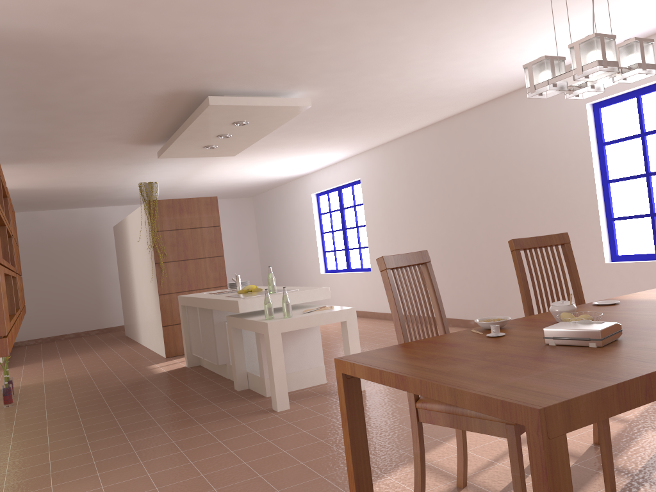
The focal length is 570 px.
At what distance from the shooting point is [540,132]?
5.54 meters

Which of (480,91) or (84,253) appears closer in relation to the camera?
(480,91)

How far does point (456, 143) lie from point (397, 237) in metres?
1.74

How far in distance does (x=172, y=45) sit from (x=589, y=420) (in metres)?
3.24

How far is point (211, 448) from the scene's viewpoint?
344 cm

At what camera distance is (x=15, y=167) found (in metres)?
6.63

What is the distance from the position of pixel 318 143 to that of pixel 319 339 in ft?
10.9

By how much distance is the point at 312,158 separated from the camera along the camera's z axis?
8.47m

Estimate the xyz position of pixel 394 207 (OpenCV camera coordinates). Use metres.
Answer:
(0.93, -0.54, 7.87)

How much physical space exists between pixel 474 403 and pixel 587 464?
1.64 metres

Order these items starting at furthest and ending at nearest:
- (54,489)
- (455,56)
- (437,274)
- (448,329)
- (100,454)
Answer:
(437,274) > (455,56) > (100,454) > (54,489) > (448,329)

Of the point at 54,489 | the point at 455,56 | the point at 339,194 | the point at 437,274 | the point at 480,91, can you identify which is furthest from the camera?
the point at 339,194

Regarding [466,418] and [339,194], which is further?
[339,194]

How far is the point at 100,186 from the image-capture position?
871 centimetres

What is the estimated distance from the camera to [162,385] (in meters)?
5.47

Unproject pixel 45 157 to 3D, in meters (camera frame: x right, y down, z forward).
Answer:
(-3.14, -0.98, 6.31)

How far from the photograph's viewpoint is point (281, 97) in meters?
5.00

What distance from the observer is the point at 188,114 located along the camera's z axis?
17.1 ft

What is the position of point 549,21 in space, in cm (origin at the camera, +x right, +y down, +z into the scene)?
(153, -155, 391)

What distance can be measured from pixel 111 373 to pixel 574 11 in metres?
5.80

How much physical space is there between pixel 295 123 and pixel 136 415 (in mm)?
3305

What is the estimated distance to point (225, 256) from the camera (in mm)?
12421

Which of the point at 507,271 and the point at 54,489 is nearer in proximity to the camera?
the point at 54,489
